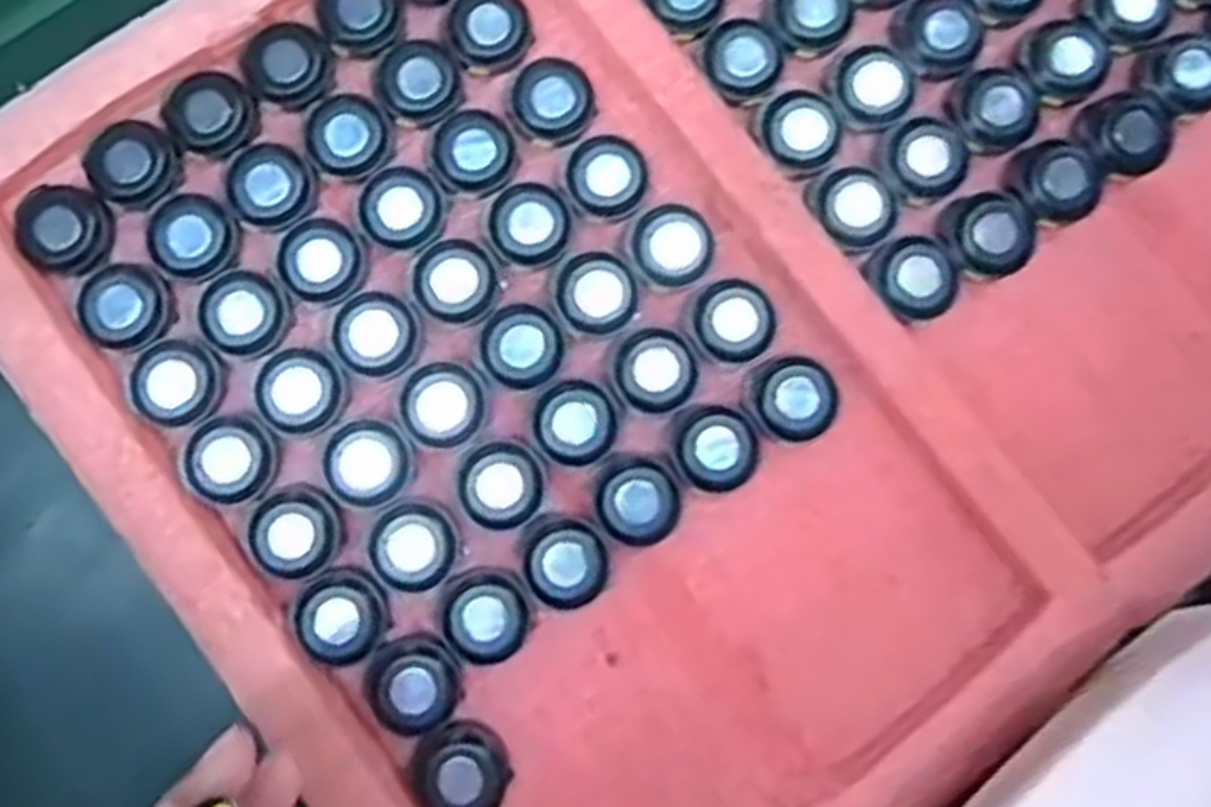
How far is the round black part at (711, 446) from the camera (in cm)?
35.7
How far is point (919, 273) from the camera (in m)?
0.36
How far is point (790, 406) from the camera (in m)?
0.35
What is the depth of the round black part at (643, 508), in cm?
35.6
